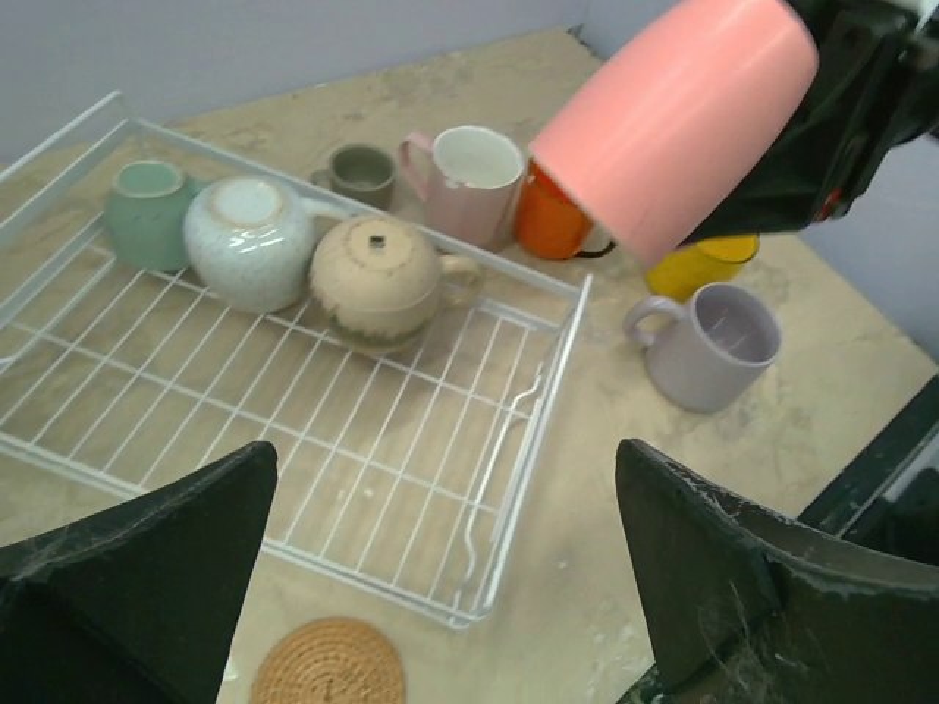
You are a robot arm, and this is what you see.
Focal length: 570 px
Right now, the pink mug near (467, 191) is 390 mm from the gripper tips.
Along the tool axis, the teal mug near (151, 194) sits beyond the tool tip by 304 mm.
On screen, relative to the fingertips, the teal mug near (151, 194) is higher.
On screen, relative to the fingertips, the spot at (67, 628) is lower.
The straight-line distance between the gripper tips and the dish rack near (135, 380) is 412 mm.
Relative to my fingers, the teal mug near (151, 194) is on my left.
